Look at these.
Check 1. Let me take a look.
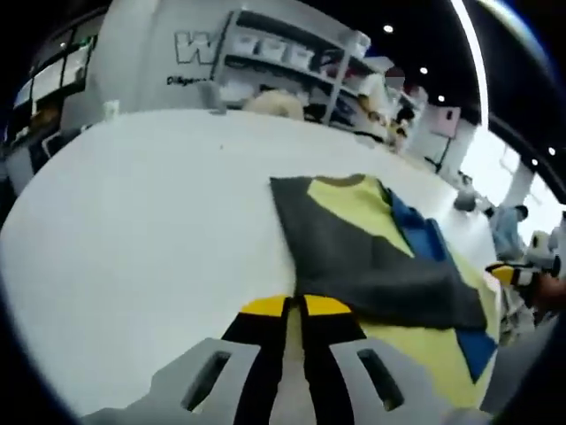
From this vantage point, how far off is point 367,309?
~131 millimeters
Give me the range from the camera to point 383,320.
~129 millimeters
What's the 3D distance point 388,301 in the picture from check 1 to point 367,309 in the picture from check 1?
~21 millimeters
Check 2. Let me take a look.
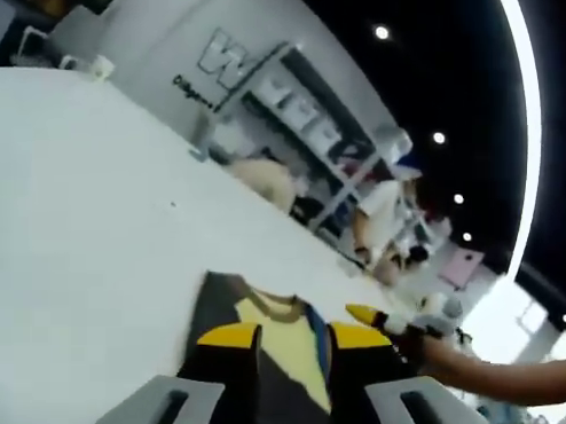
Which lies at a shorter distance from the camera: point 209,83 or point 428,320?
point 428,320
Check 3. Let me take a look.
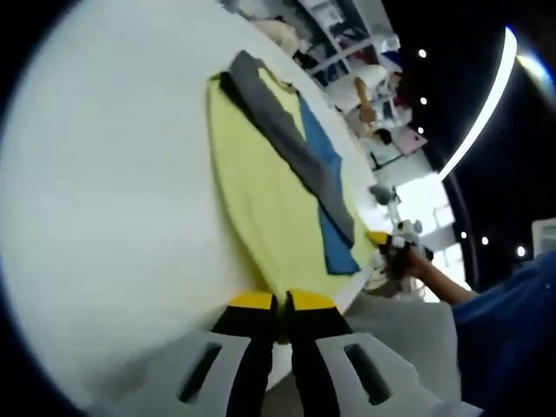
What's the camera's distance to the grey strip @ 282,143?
~209 millimeters
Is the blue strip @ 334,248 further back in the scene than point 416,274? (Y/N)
N
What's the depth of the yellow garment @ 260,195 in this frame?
~153 millimeters
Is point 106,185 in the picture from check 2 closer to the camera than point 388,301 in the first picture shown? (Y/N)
N
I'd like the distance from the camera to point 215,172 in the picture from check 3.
~132 millimeters
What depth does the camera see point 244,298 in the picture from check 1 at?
~143 millimeters
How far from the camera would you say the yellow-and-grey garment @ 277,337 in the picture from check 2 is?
~268 millimeters
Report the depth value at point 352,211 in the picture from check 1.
~250 millimeters
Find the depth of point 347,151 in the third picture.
~771 millimeters
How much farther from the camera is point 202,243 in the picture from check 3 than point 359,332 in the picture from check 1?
37 millimeters
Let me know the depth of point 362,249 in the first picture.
~186 millimeters
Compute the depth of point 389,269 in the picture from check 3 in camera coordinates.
~398 millimeters
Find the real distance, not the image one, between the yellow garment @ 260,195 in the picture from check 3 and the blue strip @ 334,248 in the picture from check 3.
~131 millimeters
